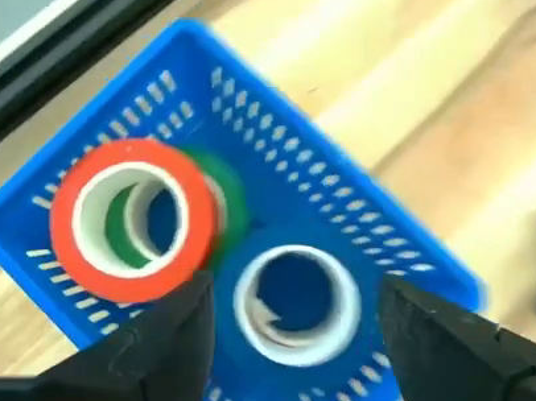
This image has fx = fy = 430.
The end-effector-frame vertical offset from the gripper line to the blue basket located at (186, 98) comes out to 4.0 cm up.
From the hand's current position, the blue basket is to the left.
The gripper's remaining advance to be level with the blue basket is 9.6 cm.
